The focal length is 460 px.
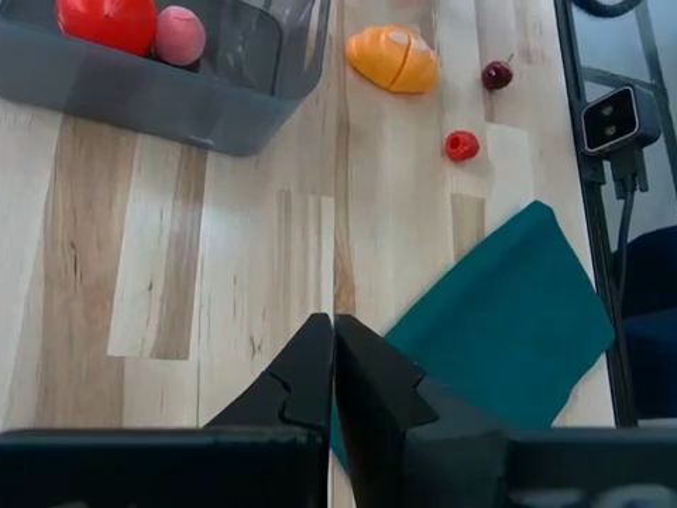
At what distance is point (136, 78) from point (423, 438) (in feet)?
0.74

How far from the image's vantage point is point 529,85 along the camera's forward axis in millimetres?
423

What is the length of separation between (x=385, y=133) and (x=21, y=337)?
0.893 ft

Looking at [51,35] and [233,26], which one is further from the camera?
[233,26]

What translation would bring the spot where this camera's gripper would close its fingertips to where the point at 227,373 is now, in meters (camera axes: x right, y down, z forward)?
(-0.065, 0.049, 0.151)

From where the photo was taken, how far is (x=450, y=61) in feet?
1.29

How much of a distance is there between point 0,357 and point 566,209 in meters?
0.42

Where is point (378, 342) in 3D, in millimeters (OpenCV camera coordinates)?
(8, 17, 90)

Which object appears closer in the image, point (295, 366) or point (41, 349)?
point (295, 366)

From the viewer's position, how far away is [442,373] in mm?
306

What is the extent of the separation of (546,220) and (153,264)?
0.29 m

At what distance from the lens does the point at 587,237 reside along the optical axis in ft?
1.31

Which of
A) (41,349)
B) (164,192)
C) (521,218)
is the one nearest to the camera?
(41,349)

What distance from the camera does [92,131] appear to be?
0.870 feet

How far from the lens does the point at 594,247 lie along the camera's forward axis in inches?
15.76

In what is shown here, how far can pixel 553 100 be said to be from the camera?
0.43 metres

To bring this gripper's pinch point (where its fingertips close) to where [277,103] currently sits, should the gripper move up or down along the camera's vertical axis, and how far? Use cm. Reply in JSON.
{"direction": "up", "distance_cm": 9.7}

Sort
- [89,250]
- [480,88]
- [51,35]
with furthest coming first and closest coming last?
1. [480,88]
2. [89,250]
3. [51,35]

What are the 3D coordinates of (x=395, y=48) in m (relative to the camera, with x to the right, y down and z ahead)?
(0.040, -0.148, 0.334)

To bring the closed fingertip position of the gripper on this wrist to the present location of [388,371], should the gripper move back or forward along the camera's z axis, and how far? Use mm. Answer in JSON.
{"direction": "back", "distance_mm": 34}

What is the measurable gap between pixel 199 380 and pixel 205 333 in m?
0.03

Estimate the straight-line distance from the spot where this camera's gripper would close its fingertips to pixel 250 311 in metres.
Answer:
0.17

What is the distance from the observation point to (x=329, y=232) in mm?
310

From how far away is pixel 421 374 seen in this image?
76 mm

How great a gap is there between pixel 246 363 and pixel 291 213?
10.1 centimetres

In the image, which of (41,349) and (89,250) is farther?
(89,250)

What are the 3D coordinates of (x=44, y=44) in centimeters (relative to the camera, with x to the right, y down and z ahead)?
(-13.7, -9.8, 20.0)
